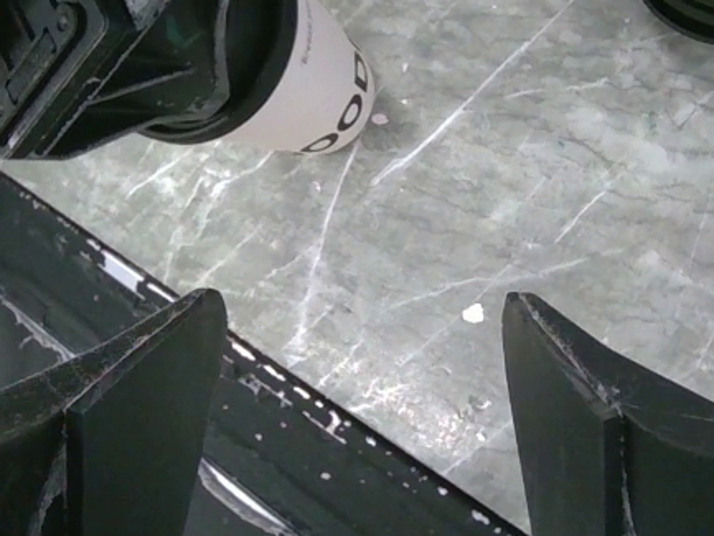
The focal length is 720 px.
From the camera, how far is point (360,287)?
Approx. 35.4 centimetres.

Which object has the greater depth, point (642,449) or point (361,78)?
Point (361,78).

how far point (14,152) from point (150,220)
Approx. 23.8 centimetres.

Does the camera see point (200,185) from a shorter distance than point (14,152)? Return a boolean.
False

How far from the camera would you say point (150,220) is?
Approx. 41.0 centimetres.

